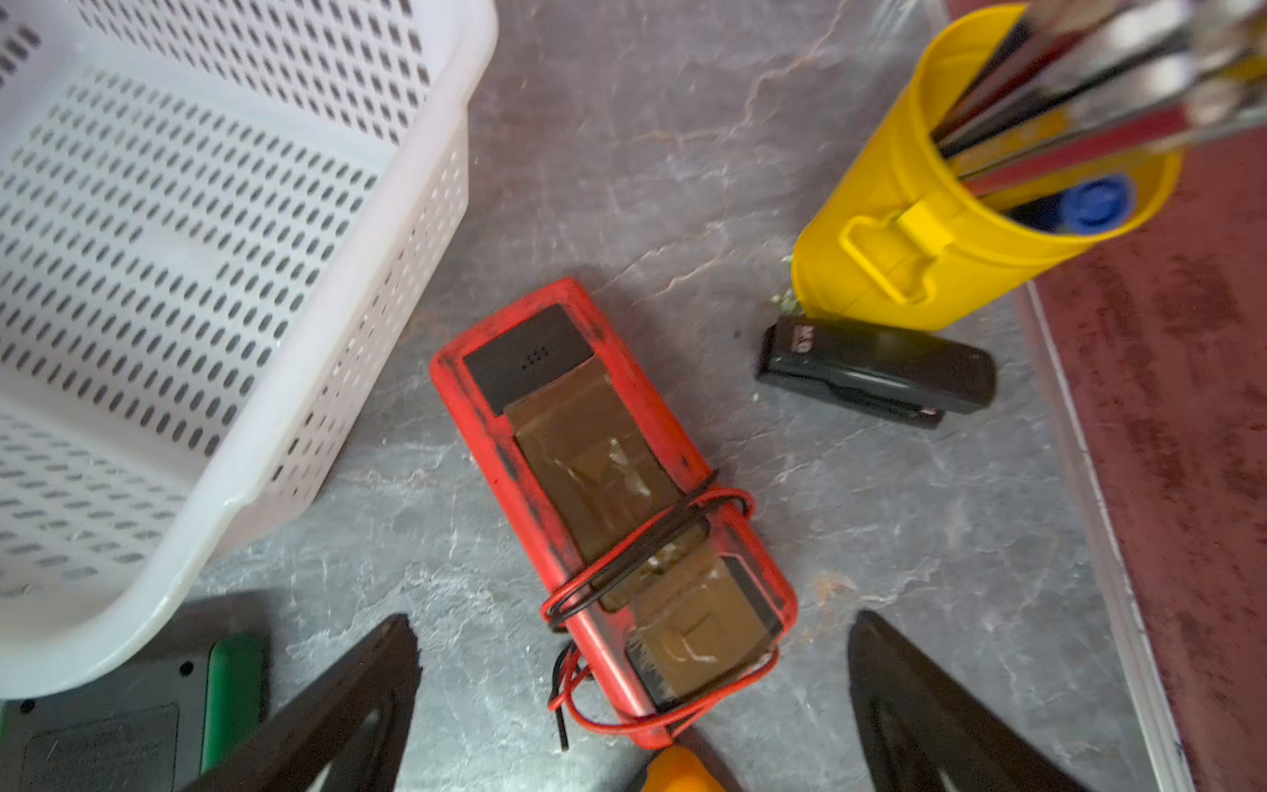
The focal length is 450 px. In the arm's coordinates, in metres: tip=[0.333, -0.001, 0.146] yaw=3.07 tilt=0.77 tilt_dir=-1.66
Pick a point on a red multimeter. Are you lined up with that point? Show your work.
Red multimeter: at (670, 600)
Where the gripper would land if lowered vertically: (623, 591)
Gap right in the image ≈ 0.020 m
Gap up in the image ≈ -0.003 m
Image right, in the arm's axes = (cos(yaw), sin(yaw)) = (cos(3.07), sin(3.07)) = (-0.997, 0.072)
Image up, in the arm's axes = (-sin(yaw), cos(yaw)) = (-0.072, -0.997)
Move = gap right · image right + gap up · image up = 0.020 · (-0.997, 0.072) + (-0.003) · (-0.072, -0.997) = (-0.020, 0.004) m
Goal = tip + move = (0.333, -0.001) + (-0.020, 0.004) = (0.313, 0.003) m
Distance to move = √((-0.020)² + 0.004²) = 0.02040 m
Lined up (within 0.02 m)? 0.02040 ≥ 0.02, so no
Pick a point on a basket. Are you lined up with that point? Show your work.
Basket: at (235, 144)
Where the gripper would land if lowered vertically: (623, 591)
Gap right in the image ≈ -0.239 m
Gap up in the image ≈ 0.231 m
Image right, in the arm's axes = (cos(yaw), sin(yaw)) = (cos(3.07), sin(3.07)) = (-0.997, 0.072)
Image up, in the arm's axes = (-sin(yaw), cos(yaw)) = (-0.072, -0.997)
Move = gap right · image right + gap up · image up = -0.239 · (-0.997, 0.072) + 0.231 · (-0.072, -0.997) = (0.222, -0.248) m
Goal = tip + move = (0.333, -0.001) + (0.222, -0.248) = (0.555, -0.249) m
Distance to move = √(0.222² + (-0.248)²) = 0.333 m
Lined up (within 0.02 m)? 0.333 ≥ 0.02, so no
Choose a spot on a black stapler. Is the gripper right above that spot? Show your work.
Black stapler: at (899, 375)
Where the gripper would land if lowered vertically: (623, 591)
Gap right in the image ≈ 0.130 m
Gap up in the image ≈ 0.091 m
Image right, in the arm's axes = (cos(yaw), sin(yaw)) = (cos(3.07), sin(3.07)) = (-0.997, 0.072)
Image up, in the arm's axes = (-sin(yaw), cos(yaw)) = (-0.072, -0.997)
Move = gap right · image right + gap up · image up = 0.130 · (-0.997, 0.072) + 0.091 · (-0.072, -0.997) = (-0.136, -0.081) m
Goal = tip + move = (0.333, -0.001) + (-0.136, -0.081) = (0.197, -0.082) m
Distance to move = √((-0.136)² + (-0.081)²) = 0.158 m
Lined up (within 0.02 m)? 0.158 ≥ 0.02, so no
